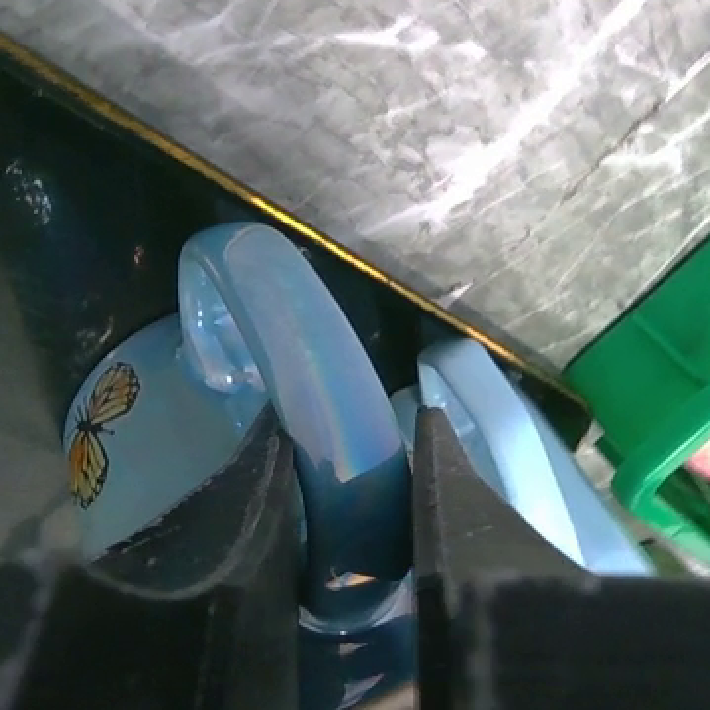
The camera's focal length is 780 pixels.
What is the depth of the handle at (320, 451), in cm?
13.6
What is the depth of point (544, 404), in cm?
29.9
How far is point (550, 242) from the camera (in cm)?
25.6
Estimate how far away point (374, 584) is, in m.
0.123
